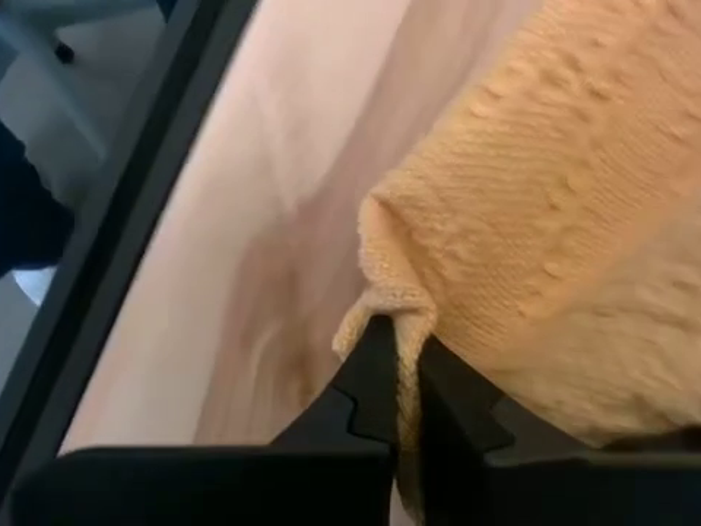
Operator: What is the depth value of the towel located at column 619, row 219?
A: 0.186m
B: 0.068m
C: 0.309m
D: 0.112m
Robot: D
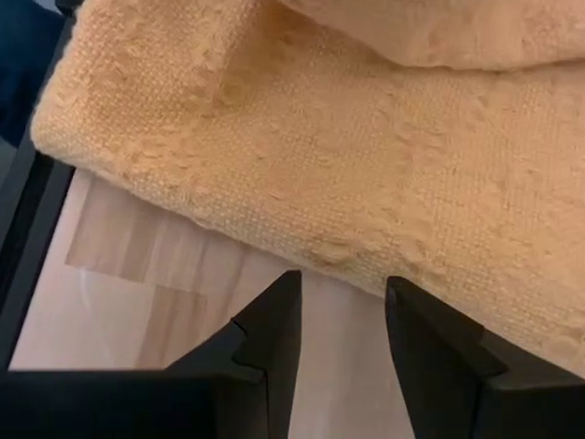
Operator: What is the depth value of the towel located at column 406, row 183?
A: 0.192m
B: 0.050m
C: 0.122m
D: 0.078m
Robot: C
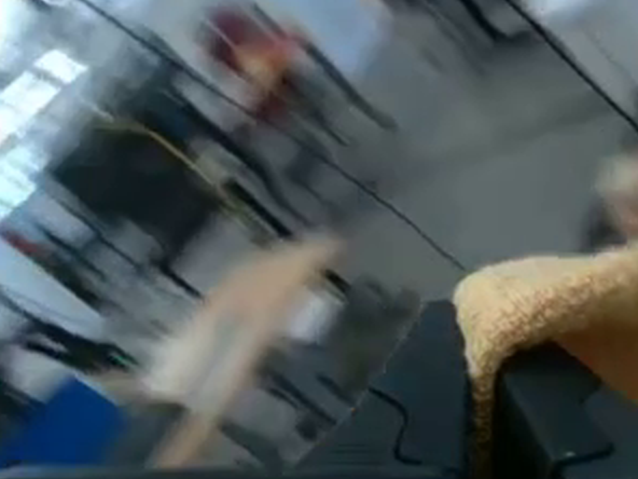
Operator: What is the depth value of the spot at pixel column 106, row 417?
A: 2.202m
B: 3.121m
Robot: A
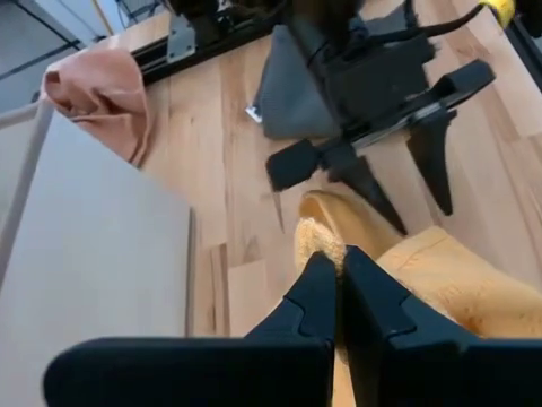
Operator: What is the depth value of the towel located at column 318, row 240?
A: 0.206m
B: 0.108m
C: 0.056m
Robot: B
